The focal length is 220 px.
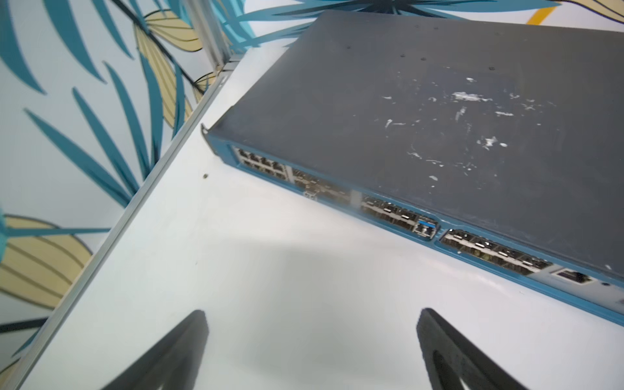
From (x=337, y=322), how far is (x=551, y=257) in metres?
0.139

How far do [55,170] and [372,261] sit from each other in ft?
1.086

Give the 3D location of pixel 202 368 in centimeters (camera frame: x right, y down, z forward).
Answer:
(-7.8, 11.7, 15.6)

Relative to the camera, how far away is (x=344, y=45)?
0.285 m

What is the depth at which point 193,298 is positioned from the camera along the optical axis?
18.3 centimetres

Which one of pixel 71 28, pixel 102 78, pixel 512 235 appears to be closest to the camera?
pixel 512 235

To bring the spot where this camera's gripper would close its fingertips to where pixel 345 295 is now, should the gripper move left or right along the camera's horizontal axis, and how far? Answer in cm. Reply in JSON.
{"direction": "right", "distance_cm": 2.7}

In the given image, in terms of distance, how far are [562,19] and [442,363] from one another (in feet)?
1.583

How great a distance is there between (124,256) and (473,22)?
0.470m

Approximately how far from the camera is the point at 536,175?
15.8 cm

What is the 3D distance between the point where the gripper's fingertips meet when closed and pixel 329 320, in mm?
79

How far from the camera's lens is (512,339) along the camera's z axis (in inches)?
5.72

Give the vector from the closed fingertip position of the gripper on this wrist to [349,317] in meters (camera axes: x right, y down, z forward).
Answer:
(0.028, 0.036, 0.068)

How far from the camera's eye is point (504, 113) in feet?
0.633

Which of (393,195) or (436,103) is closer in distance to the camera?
(393,195)

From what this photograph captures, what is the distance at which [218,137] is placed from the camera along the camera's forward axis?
0.220 m

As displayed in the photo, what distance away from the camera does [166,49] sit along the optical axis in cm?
34.2

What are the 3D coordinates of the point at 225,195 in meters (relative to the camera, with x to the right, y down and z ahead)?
(-0.093, 0.001, 0.236)

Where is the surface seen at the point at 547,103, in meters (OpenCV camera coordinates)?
(0.209, -0.075, 0.193)

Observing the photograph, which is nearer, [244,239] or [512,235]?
[512,235]

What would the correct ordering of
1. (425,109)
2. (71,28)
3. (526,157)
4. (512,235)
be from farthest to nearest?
(71,28) > (425,109) > (526,157) > (512,235)

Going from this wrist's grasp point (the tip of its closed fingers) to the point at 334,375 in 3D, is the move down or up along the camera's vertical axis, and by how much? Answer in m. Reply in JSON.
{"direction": "down", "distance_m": 0.064}

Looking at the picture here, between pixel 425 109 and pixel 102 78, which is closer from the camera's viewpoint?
pixel 425 109

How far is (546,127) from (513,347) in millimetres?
161

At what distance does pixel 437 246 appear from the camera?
176 millimetres

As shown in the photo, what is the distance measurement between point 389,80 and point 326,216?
0.506ft

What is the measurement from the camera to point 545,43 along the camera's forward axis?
23.7 cm
